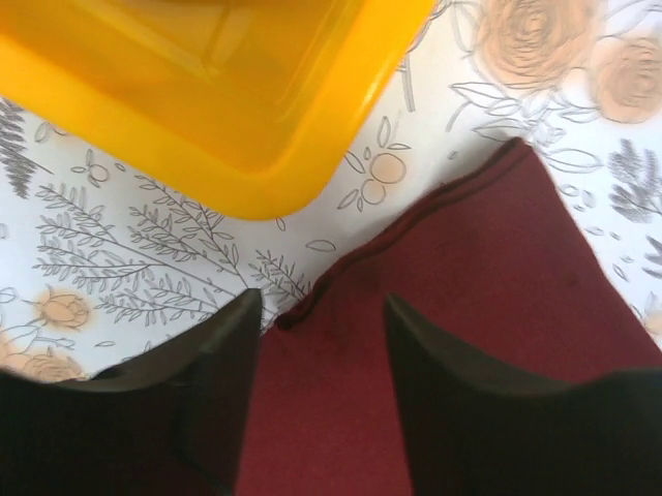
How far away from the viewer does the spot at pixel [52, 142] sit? 14 cm.
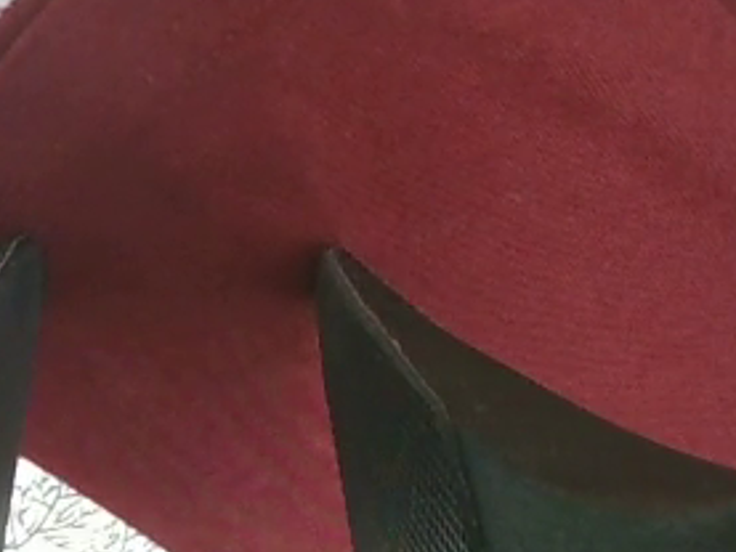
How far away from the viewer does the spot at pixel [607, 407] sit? 18 cm.
